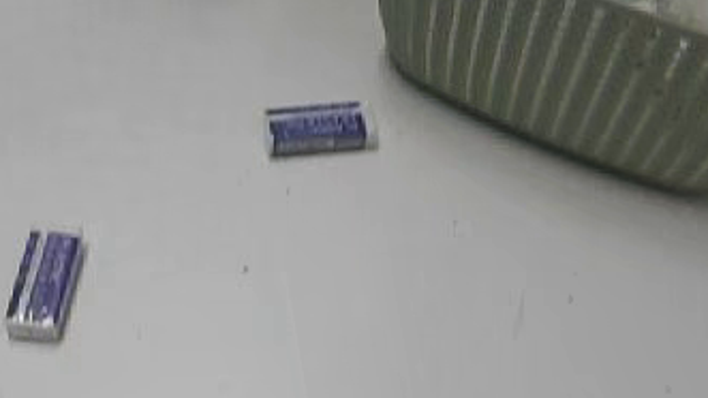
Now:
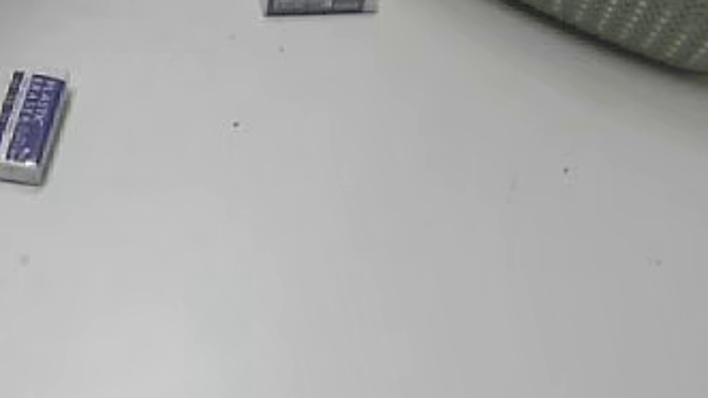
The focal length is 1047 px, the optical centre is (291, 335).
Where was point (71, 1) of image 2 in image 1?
[83, 155]
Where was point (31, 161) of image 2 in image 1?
[48, 319]
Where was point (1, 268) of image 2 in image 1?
out of view
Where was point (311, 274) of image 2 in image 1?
out of view
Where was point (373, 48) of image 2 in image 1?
[376, 184]
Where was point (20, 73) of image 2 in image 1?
[36, 233]
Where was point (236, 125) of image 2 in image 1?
[246, 268]
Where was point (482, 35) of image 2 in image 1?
[482, 165]
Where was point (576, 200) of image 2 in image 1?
[585, 325]
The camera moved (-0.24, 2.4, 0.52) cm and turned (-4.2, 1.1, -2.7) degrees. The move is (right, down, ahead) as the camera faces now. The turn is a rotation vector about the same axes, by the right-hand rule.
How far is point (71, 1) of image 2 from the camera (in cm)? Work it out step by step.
Same point in image 1: (83, 155)
Lens distortion: small
Corrected for the turn = (83, 155) rotated by (4.2, -1.1, 2.7) degrees = (69, 64)
Disparity in y = 64 - 1 = 63 px
Pixels from centre = 64 - 335 = -271 px
Depth = (focal length · move down - pixels from centre · move ahead) / disparity = (1047 · 2.4 - (-271) · 0.52) / 63 = (2512.8 - (-140.92)) / 63 = 2653.72 / 63 = 42.1 cm
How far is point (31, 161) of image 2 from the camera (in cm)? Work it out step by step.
Same point in image 1: (48, 319)
Lens distortion: small
Corrected for the turn = (48, 319) rotated by (4.2, -1.1, 2.7) degrees = (28, 230)
Disparity in y = 230 - 161 = 69 px
Pixels from centre = 230 - 335 = -105 px
Depth = (focal length · move down - pixels from centre · move ahead) / disparity = (1047 · 2.4 - (-105) · 0.52) / 69 = (2512.8 - (-54.6)) / 69 = 2567.4 / 69 = 37.2 cm
